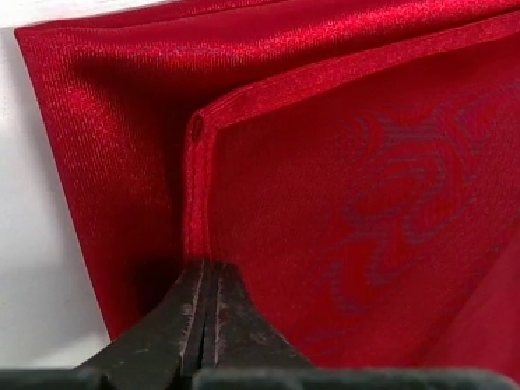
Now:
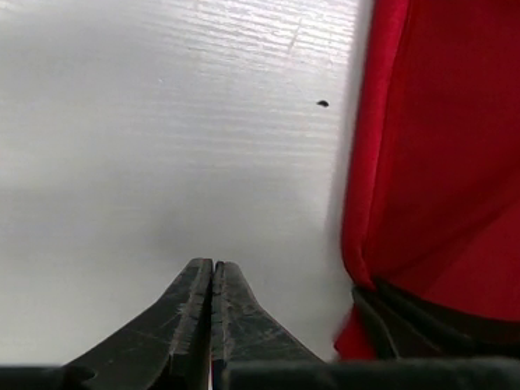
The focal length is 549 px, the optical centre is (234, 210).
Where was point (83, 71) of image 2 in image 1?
out of view
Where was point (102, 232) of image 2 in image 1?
out of view
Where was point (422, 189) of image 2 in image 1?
out of view
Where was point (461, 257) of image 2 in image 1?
out of view
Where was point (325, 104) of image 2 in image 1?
out of view
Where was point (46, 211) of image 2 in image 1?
out of view
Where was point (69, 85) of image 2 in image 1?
out of view
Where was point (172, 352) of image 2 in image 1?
on the gripper
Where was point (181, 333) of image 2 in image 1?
on the gripper
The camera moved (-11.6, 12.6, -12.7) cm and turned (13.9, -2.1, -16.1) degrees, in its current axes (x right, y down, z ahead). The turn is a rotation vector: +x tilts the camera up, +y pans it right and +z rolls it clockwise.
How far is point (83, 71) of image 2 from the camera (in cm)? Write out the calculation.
Same point in image 1: out of view, so can't triangulate
Depth by eye ~ 21.4 cm
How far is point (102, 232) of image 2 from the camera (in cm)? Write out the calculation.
Same point in image 1: out of view, so can't triangulate
Depth by eye ~ 23.6 cm
